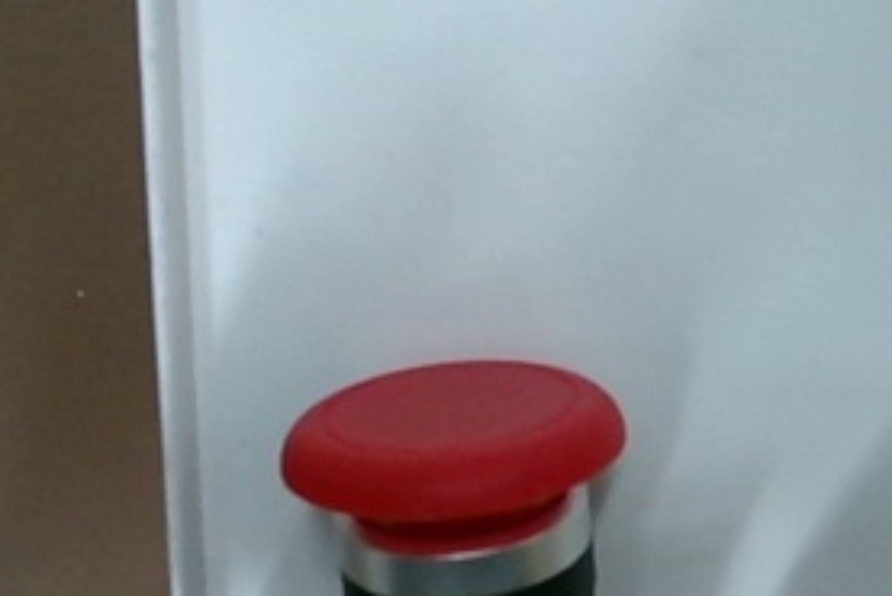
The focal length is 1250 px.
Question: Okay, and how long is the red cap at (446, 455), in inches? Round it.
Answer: 2

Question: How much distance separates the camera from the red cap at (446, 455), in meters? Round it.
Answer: 0.17

